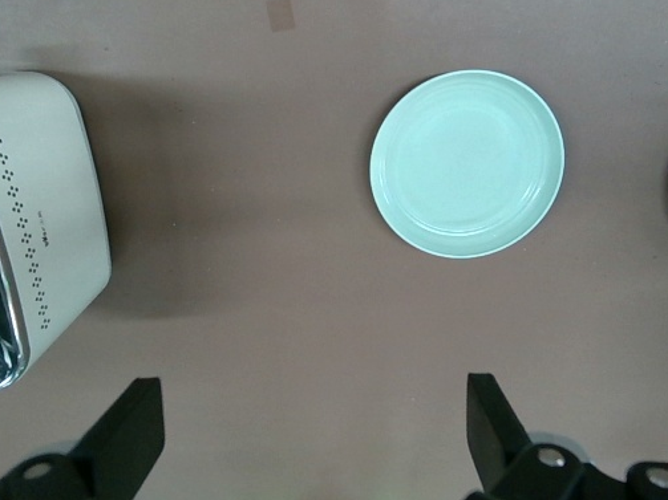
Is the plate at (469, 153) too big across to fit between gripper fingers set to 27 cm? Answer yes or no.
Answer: no
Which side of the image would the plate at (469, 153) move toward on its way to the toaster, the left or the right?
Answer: left
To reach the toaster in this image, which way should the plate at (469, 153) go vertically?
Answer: down
